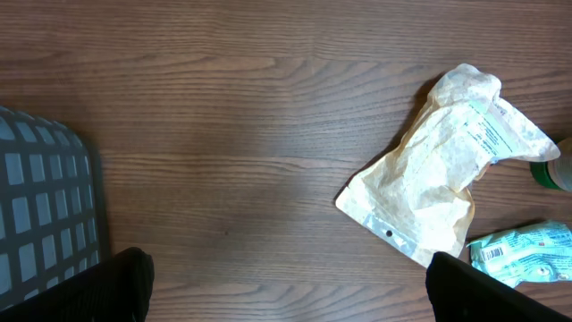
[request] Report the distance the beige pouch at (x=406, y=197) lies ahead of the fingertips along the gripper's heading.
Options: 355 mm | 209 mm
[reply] 209 mm
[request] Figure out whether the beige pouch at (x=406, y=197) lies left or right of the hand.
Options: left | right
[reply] right
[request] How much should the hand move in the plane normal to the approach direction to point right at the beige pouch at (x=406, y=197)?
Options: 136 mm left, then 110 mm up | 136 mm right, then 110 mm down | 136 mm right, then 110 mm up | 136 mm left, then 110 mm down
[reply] 136 mm right, then 110 mm down
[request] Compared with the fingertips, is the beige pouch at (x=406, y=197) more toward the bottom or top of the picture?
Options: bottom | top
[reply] top
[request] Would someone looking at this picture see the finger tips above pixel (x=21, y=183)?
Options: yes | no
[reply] no
